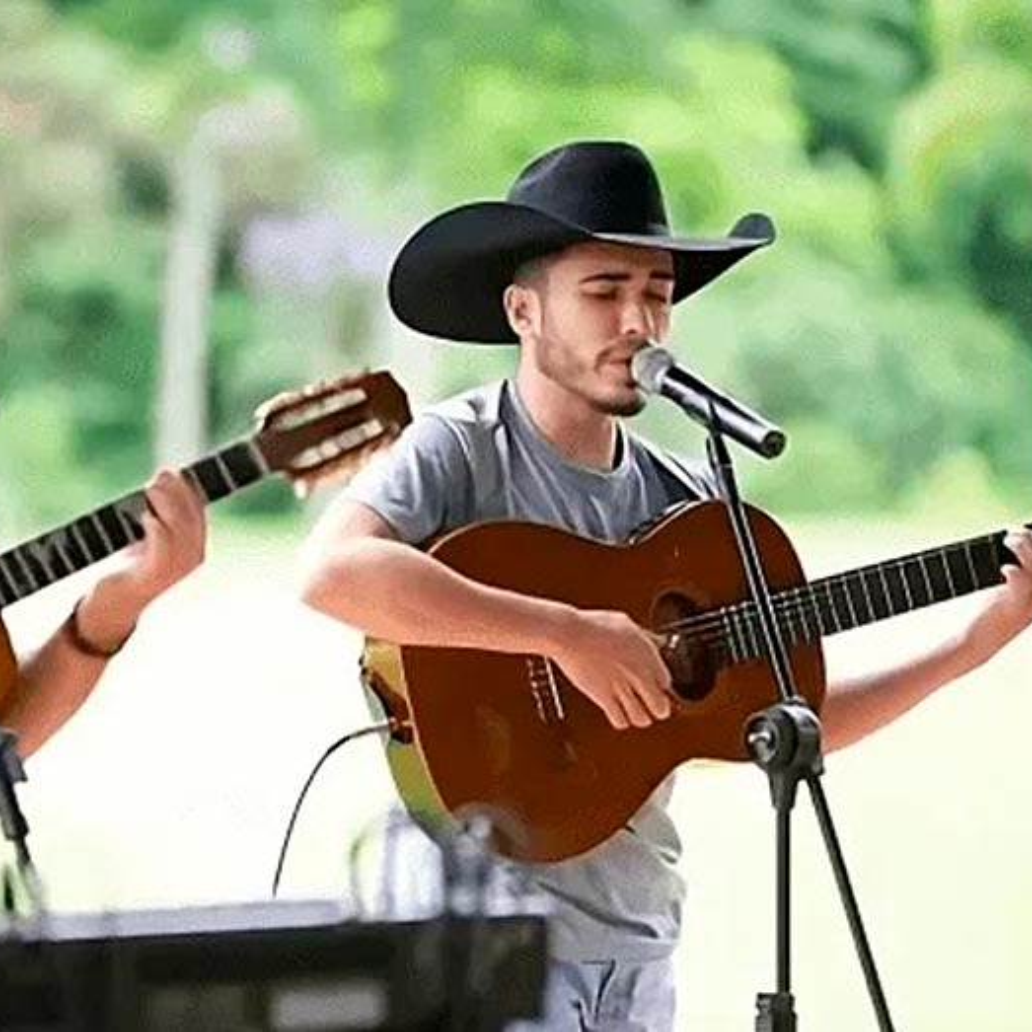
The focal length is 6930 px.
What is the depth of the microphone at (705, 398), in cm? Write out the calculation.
Edge pixels: (632, 358), (786, 447)
True span parallel to the image plane ~ 16.8 cm
Apparent span = sqrt((786 - 632)**2 + (447 - 358)**2) = 178 px
Depth = focal length * true span / apparent span = 6930 * 16.8 / 178 = 654.1 cm
